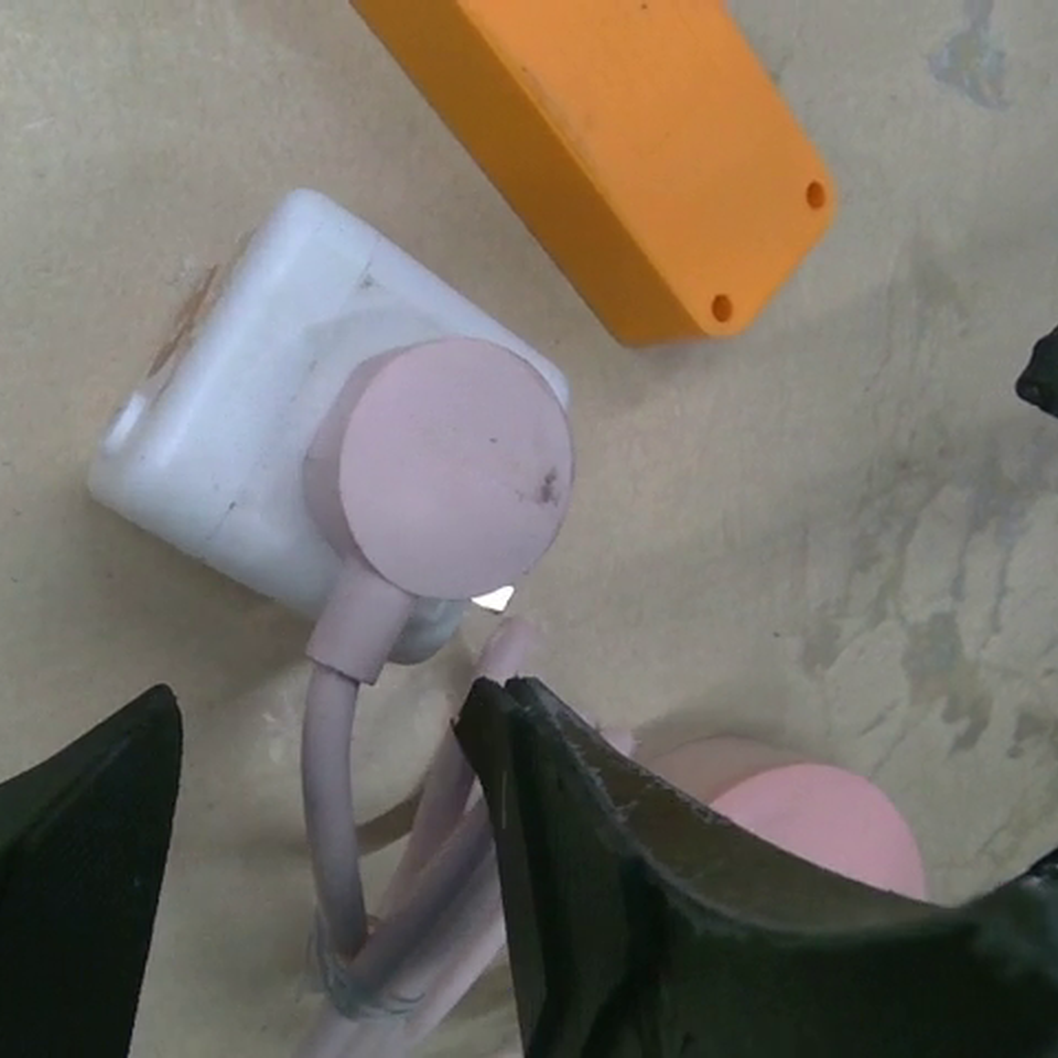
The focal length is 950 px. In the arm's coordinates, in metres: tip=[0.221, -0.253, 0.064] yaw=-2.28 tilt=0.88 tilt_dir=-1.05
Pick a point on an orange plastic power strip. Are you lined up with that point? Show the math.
Orange plastic power strip: at (607, 100)
Going straight down, the gripper lands at: (260, 644)
Gap right in the image ≈ 0.059 m
Gap up in the image ≈ 0.108 m
Image right, in the arm's axes = (cos(yaw), sin(yaw)) = (cos(-2.28), sin(-2.28)) = (-0.651, -0.759)
Image up, in the arm's axes = (-sin(yaw), cos(yaw)) = (0.759, -0.651)
Move = gap right * image right + gap up * image up = 0.059 * (-0.651, -0.759) + 0.108 * (0.759, -0.651) = (0.044, -0.115) m
Goal = tip + move = (0.221, -0.253) + (0.044, -0.115) = (0.265, -0.368) m
Length of the move = sqrt(0.044^2 + (-0.115)^2) = 0.123 m
Lined up (within 0.02 m)? 0.123 >= 0.02, so no
